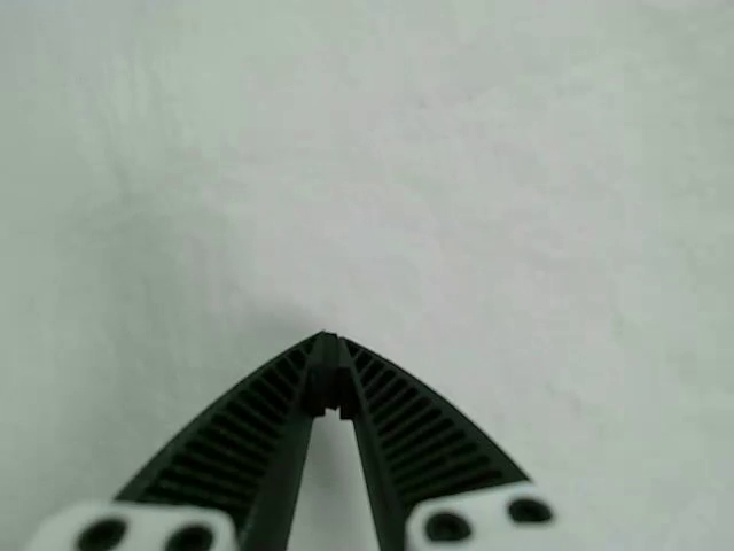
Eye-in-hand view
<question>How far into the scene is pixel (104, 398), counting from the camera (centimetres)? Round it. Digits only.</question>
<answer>17</answer>
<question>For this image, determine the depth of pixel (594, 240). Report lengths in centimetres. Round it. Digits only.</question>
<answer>14</answer>
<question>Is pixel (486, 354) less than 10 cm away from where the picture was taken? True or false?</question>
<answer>False</answer>
